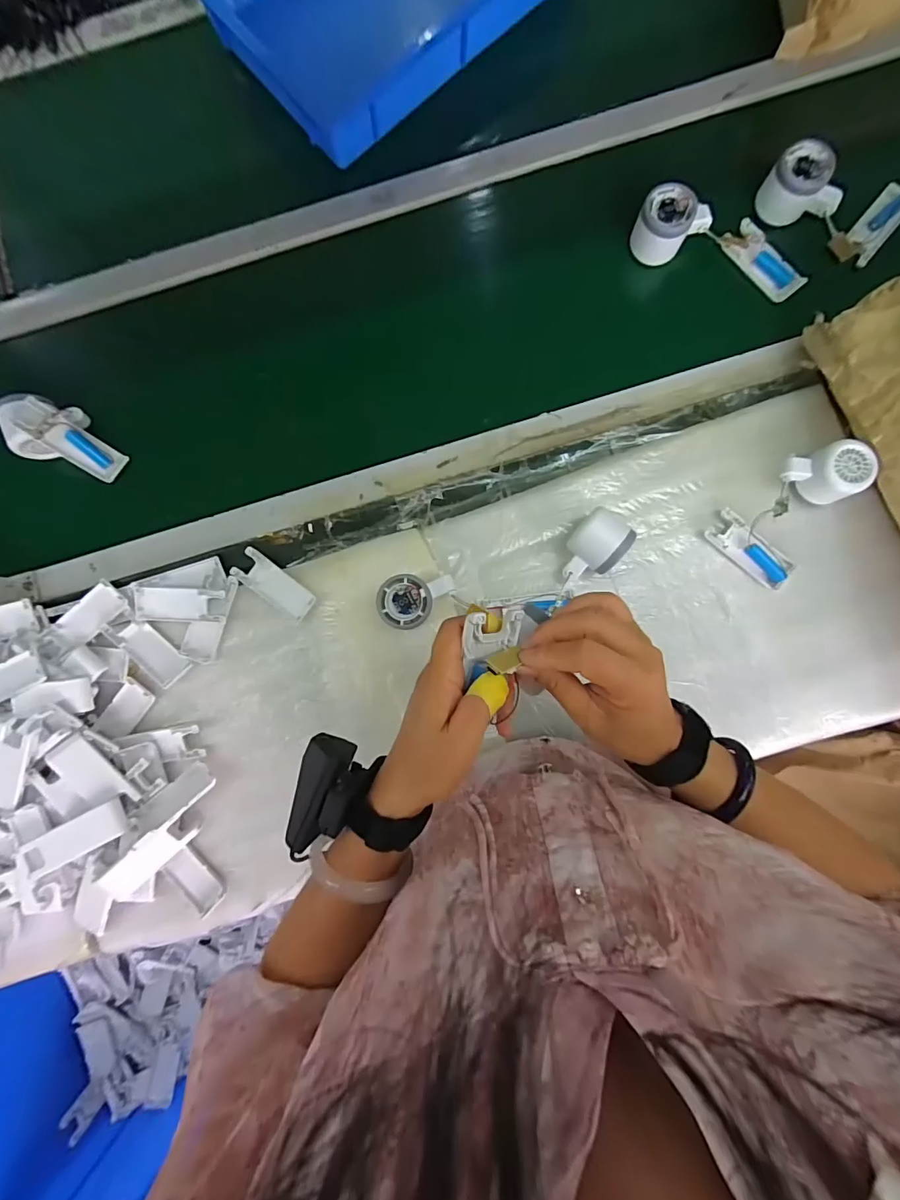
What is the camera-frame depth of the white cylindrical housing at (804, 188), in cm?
53.2
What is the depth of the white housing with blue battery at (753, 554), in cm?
51.2
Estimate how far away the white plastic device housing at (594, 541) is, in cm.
50.5
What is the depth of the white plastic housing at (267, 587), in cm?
52.8
